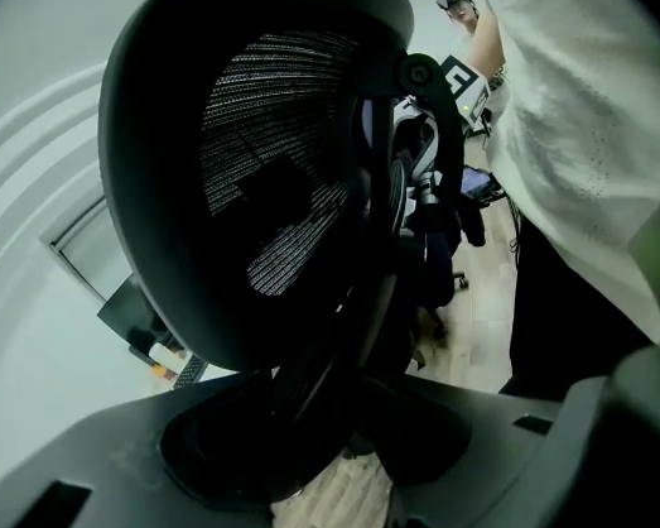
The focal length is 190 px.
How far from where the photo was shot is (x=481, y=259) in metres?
1.161

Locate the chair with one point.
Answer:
(261, 169)

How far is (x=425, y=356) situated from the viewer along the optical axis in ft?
3.049

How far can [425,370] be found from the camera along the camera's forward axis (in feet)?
2.868

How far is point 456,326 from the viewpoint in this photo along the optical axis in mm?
960

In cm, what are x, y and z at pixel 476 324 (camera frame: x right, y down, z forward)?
(81.9, 31.6, 90.5)

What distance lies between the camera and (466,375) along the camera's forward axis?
0.750 metres

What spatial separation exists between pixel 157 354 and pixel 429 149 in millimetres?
1094

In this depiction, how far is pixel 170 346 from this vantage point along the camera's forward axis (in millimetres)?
685

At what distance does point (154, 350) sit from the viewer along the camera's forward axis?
0.578 m

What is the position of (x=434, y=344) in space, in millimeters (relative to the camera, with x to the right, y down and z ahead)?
(593, 436, 956)

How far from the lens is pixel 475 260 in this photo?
1183 mm
